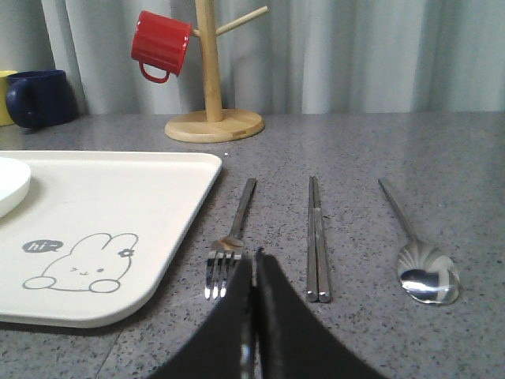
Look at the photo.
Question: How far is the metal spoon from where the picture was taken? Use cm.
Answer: About 25.0 cm

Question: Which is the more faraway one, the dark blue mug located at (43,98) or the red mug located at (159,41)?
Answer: The dark blue mug

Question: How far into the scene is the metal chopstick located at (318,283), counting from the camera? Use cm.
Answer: About 25.1 cm

